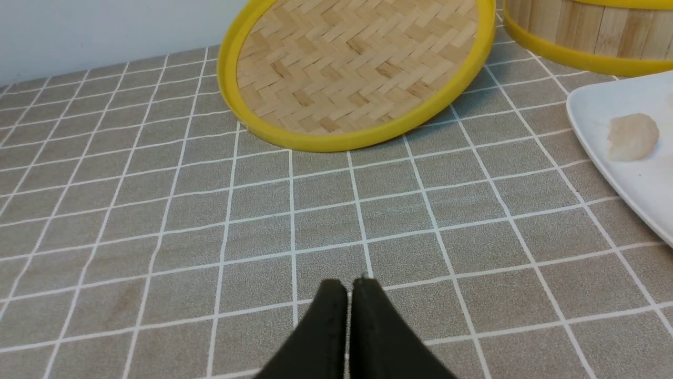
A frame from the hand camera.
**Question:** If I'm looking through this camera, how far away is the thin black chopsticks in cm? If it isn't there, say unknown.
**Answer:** unknown

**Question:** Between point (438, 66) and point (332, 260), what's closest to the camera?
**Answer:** Point (332, 260).

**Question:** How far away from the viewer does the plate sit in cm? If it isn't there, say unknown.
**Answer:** 35.8 centimetres.

